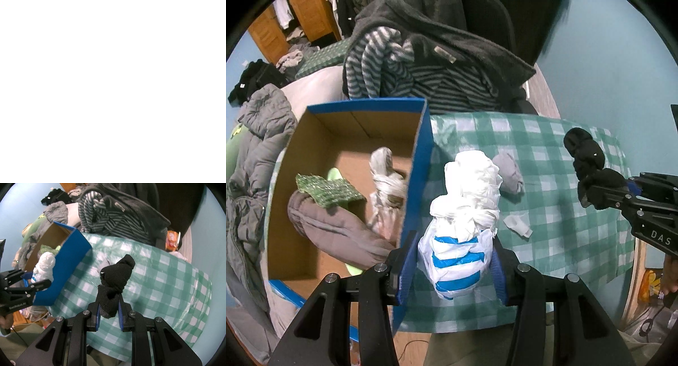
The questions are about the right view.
- the grey padded garment at (x=333, y=225) camera range (cm): 18.5
- which farther the surface at (x=418, y=81) or the small white scrap at (x=516, y=225): surface at (x=418, y=81)
- the grey sock at (x=511, y=174) or the bench at (x=550, y=169) nearer camera: grey sock
- estimated depth of the surface at (x=341, y=204) (cm): 21.5
